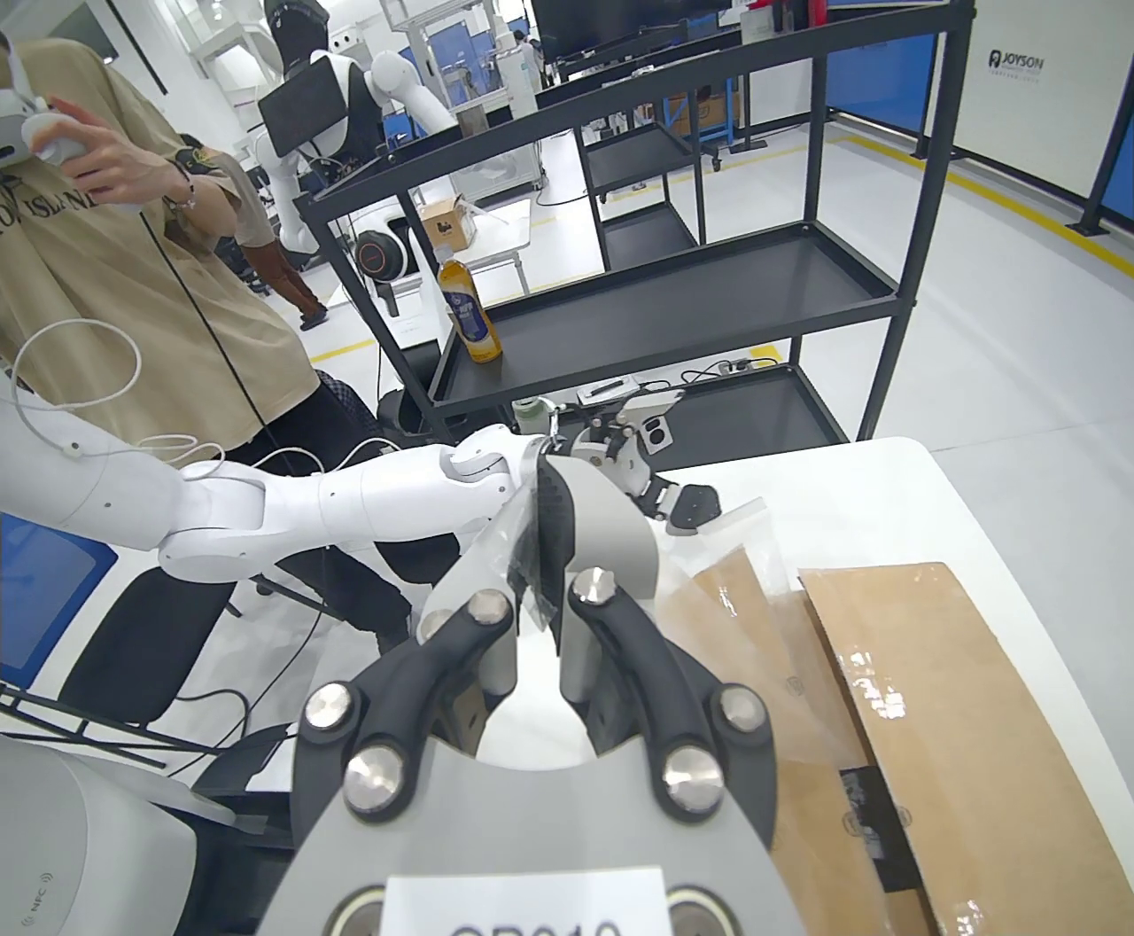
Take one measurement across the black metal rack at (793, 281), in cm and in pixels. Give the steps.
Physical span ≈ 81.0 cm
Opposite edges: (360, 309), (937, 214)
Apparent span = √((937 − 360)² + (309 − 214)²) = 585 px
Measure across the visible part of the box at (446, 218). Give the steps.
Physical span ≈ 20.5 cm
Opposite edges: (441, 201), (457, 250)
Apparent span = √((457 − 441)² + (250 − 201)²) = 52 px
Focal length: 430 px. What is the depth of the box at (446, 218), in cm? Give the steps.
Depth = focal length × physical span / apparent span = 430 × 20.5 / 52 = 169.5 cm
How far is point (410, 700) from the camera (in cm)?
6.6
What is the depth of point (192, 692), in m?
1.227
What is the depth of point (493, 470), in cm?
44.9
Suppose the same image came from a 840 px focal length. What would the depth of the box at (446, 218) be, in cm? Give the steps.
Depth = focal length × physical span / apparent span = 840 × 20.5 / 52 = 331.2 cm
